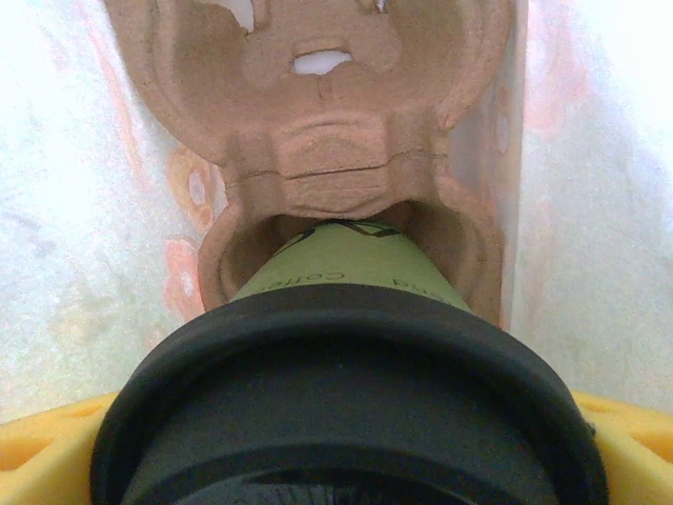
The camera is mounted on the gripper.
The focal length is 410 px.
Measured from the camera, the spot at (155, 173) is 7 inches away.
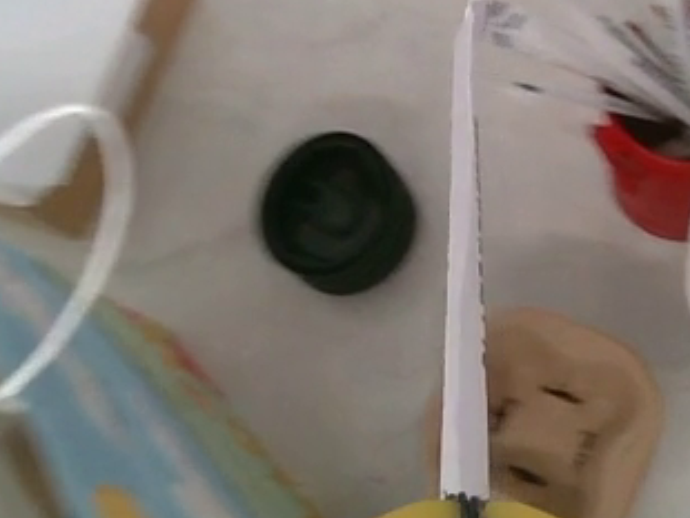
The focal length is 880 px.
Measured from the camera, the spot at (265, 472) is 19 inches away.
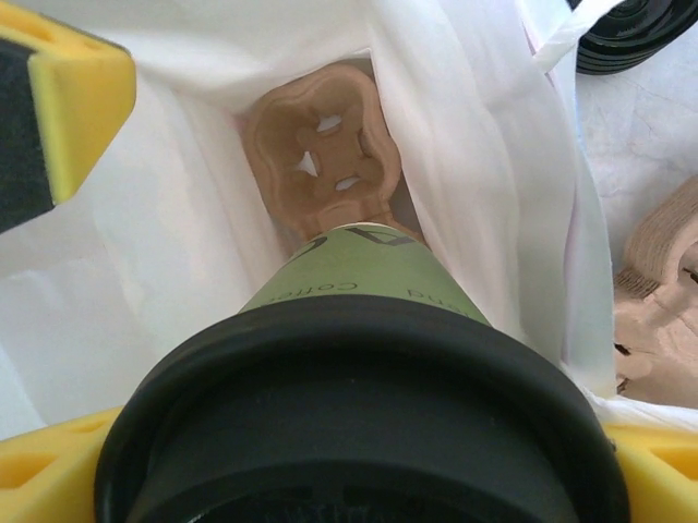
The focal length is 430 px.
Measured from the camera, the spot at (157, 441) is 3 inches away.
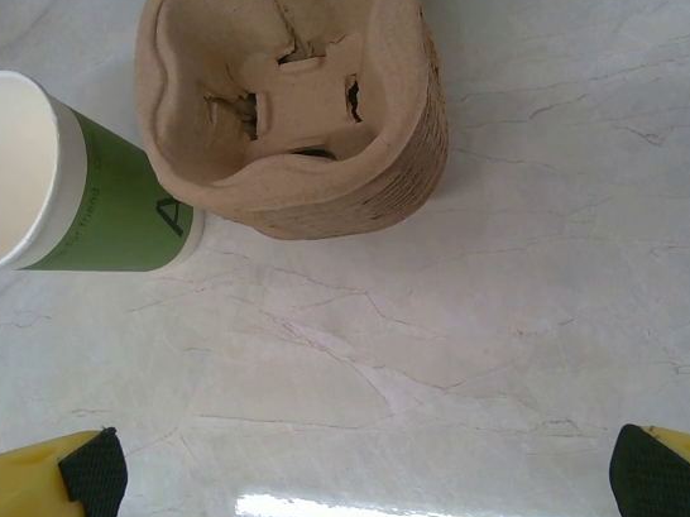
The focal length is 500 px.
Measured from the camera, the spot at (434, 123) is 7 inches away.
